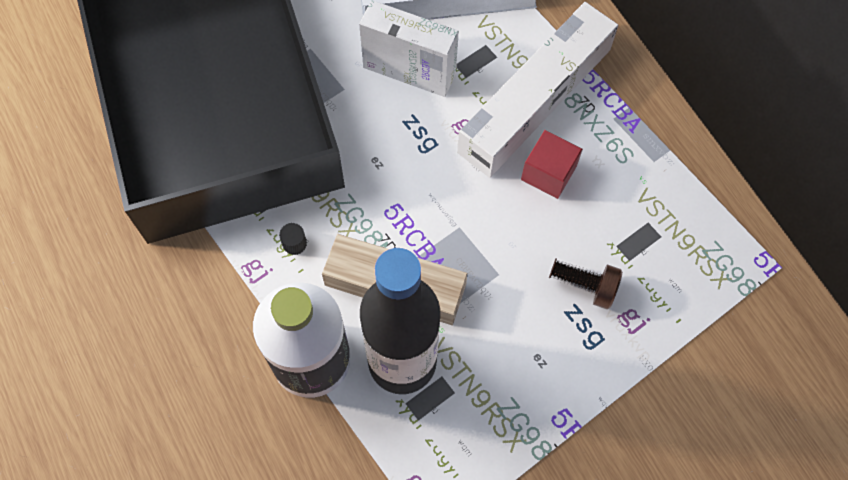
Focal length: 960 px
Of the bottle near <400, 324> and the bolt near <592, 281>, nearest the camera position is the bottle.
The actual distance between point <620, 0> and the cube near <551, 164> is close to 652mm.
Of point <333, 311> and the box near <408, 48>, nearest the camera position is point <333, 311>.
distance from the box near <408, 48> to the bolt near <592, 281> is roughly 270mm
